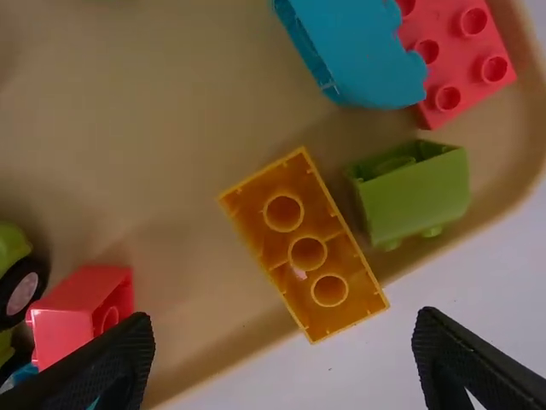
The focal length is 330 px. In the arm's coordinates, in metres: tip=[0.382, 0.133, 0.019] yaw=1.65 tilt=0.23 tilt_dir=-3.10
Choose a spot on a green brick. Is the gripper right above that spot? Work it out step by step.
Green brick: at (414, 192)
Where the gripper would land: (281, 294)
Offset right in the image ~ 0.040 m
Offset up in the image ~ 0.037 m
Image right, in the arm's axes = (cos(yaw), sin(yaw)) = (cos(1.65), sin(1.65)) = (-0.079, 0.997)
Image up, in the arm's axes = (-sin(yaw), cos(yaw)) = (-0.997, -0.079)
Move = offset right * image right + offset up * image up = 0.040 * (-0.079, 0.997) + 0.037 * (-0.997, -0.079) = (-0.040, 0.037) m
Goal = tip + move = (0.382, 0.133) + (-0.040, 0.037) = (0.342, 0.170) m
Length of the move = sqrt((-0.040)**2 + 0.037**2) = 0.054 m
Lined up (within 0.02 m)? 0.054 >= 0.02, so no
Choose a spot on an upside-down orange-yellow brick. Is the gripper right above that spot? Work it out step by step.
Upside-down orange-yellow brick: at (304, 248)
Where the gripper would land: (281, 294)
Offset right in the image ~ 0.008 m
Offset up in the image ~ 0.015 m
Image right, in the arm's axes = (cos(yaw), sin(yaw)) = (cos(1.65), sin(1.65)) = (-0.079, 0.997)
Image up, in the arm's axes = (-sin(yaw), cos(yaw)) = (-0.997, -0.079)
Move = offset right * image right + offset up * image up = 0.008 * (-0.079, 0.997) + 0.015 * (-0.997, -0.079) = (-0.016, 0.007) m
Goal = tip + move = (0.382, 0.133) + (-0.016, 0.007) = (0.366, 0.140) m
Length of the move = sqrt((-0.016)**2 + 0.007**2) = 0.017 m
Lined up (within 0.02 m)? 0.017 < 0.02, so yes
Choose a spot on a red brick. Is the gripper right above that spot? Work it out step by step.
Red brick: at (461, 51)
Where the gripper would land: (281, 294)
Offset right in the image ~ 0.057 m
Offset up in the image ~ 0.080 m
Image right, in the arm's axes = (cos(yaw), sin(yaw)) = (cos(1.65), sin(1.65)) = (-0.079, 0.997)
Image up, in the arm's axes = (-sin(yaw), cos(yaw)) = (-0.997, -0.079)
Move = offset right * image right + offset up * image up = 0.057 * (-0.079, 0.997) + 0.080 * (-0.997, -0.079) = (-0.084, 0.051) m
Goal = tip + move = (0.382, 0.133) + (-0.084, 0.051) = (0.298, 0.184) m
Length of the move = sqrt((-0.084)**2 + 0.051**2) = 0.098 m
Lined up (within 0.02 m)? 0.098 >= 0.02, so no
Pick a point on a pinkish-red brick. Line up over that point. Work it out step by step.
Pinkish-red brick: at (84, 308)
Where the gripper would land: (281, 294)
Offset right in the image ~ -0.065 m
Offset up in the image ~ -0.002 m
Image right, in the arm's axes = (cos(yaw), sin(yaw)) = (cos(1.65), sin(1.65)) = (-0.079, 0.997)
Image up, in the arm's axes = (-sin(yaw), cos(yaw)) = (-0.997, -0.079)
Move = offset right * image right + offset up * image up = -0.065 * (-0.079, 0.997) + (-0.002) * (-0.997, -0.079) = (0.007, -0.065) m
Goal = tip + move = (0.382, 0.133) + (0.007, -0.065) = (0.389, 0.068) m
Length of the move = sqrt(0.007**2 + (-0.065)**2) = 0.065 m
Lined up before moving (within 0.02 m)? 0.065 >= 0.02, so no
